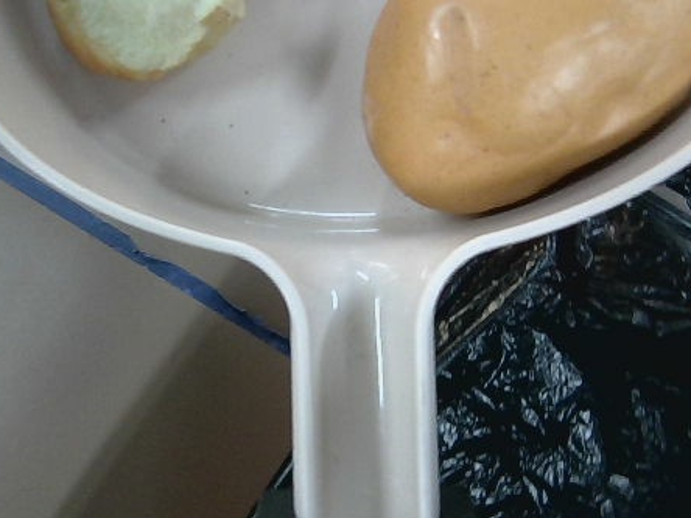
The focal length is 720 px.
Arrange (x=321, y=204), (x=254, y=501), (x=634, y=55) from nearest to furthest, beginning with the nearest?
(x=634, y=55)
(x=321, y=204)
(x=254, y=501)

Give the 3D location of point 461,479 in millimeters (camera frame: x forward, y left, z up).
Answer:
(326, -52, -99)

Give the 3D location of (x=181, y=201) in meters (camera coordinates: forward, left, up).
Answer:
(0.196, 0.045, 0.016)

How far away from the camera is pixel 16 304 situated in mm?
366

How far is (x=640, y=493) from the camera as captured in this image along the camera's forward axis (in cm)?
32.6

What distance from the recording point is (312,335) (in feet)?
0.48

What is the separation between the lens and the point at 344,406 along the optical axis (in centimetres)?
14.4

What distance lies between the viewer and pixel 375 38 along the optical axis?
0.591ft

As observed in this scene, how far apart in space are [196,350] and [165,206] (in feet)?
0.66

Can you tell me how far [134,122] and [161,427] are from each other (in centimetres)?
20.4

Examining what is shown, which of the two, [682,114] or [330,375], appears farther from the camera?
[682,114]

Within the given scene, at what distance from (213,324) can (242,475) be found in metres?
0.08

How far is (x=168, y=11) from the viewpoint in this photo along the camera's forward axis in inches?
7.82

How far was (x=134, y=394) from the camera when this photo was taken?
364 mm

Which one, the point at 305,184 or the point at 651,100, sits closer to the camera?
the point at 651,100

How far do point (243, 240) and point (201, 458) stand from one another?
0.23m

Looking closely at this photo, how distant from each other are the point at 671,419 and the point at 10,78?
11.71 inches

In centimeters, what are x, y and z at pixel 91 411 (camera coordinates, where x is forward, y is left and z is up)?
(36.2, 13.0, -7.8)

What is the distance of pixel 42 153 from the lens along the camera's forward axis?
167 millimetres

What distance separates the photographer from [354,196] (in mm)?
205

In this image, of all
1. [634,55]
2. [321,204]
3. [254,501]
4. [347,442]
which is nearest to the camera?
[347,442]

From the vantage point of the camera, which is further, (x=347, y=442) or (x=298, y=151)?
(x=298, y=151)

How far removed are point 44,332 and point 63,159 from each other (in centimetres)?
22.2
